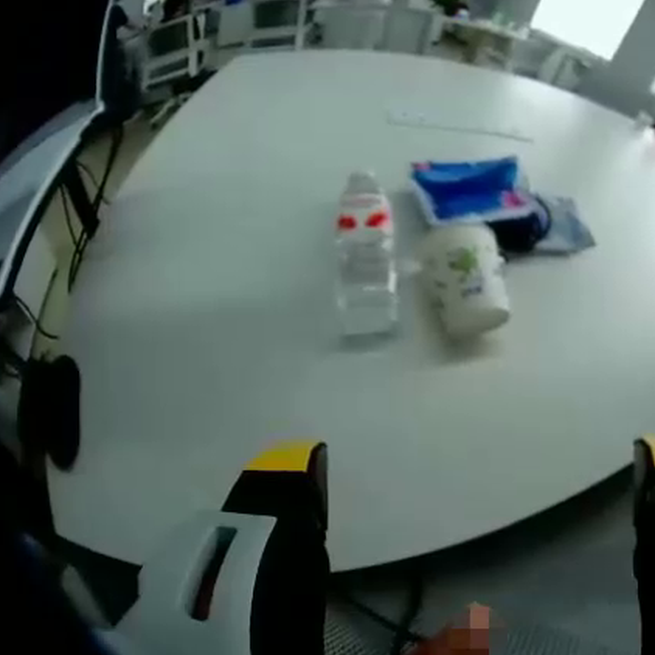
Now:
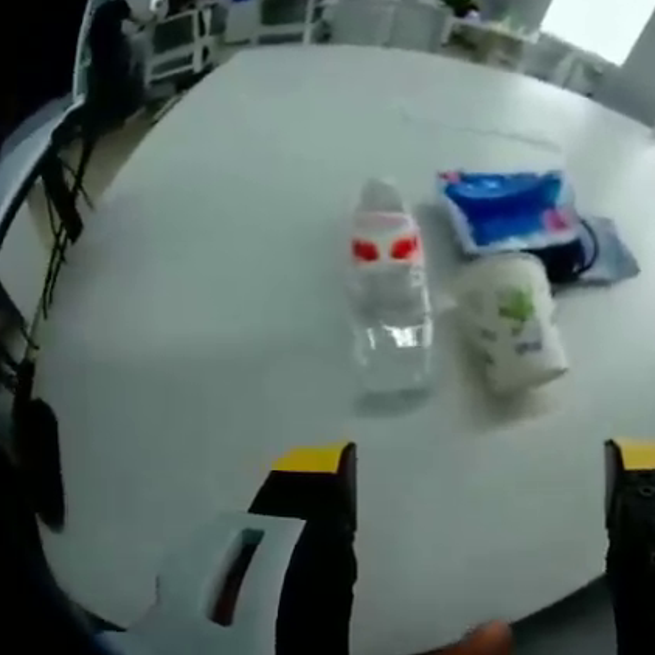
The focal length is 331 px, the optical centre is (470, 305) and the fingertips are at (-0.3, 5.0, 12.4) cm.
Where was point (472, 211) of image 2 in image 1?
[436, 193]
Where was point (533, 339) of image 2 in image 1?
[475, 284]
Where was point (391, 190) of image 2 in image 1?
[371, 178]
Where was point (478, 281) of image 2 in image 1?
[436, 245]
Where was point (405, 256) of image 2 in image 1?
[377, 225]
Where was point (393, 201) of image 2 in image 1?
[371, 186]
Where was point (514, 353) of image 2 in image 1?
[460, 296]
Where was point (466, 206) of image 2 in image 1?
[431, 188]
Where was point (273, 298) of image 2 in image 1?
[271, 266]
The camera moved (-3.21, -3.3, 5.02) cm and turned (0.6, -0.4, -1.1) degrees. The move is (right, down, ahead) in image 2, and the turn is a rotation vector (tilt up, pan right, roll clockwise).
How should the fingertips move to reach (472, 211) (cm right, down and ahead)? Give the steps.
In image 1: (436, 193)
Lens distortion: too large to triangulate
Depth by eye ≈ 27.2 cm
Right of the camera ≈ 0.1 cm
Down from the camera ≈ -7.9 cm
From the fingertips = (right, down, depth) - fingertips = (0.1, -7.9, 27.2) - (-0.3, 5.0, 12.4) = (0.4, -12.9, 14.8) cm
Between the fingers? no
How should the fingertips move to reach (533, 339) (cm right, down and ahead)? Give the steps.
In image 1: (475, 284)
Lens distortion: small
With the camera's turn undone = (475, 284) rotated by (-0.6, 0.4, 1.1) degrees = (478, 288)
Parallax in x = 478 - 533 = -55 px
Pixels from centre = 478 - 470 = 8 px
Depth = (focal length × move right - pixels from centre × move ahead) / parallax = (331 × (-3.21) - 8 × 5.02) / (-55) = (-1062.51 - 40.16) / (-55) = -1102.67 / (-55) = 20.0 cm
Right of the camera = (x - centre x) × depth / focal length = (533 - 470) × 20.0 / 331 = 3.8 cm
Down from the camera = (y - centre y) × depth / focal length = (339 - 305) × 20.0 / 331 = 2.1 cm
From the fingertips = (right, down, depth) - fingertips = (3.8, 2.1, 20.0) - (-0.3, 5.0, 12.4) = (4.1, -2.9, 7.6) cm
Between the fingers? no
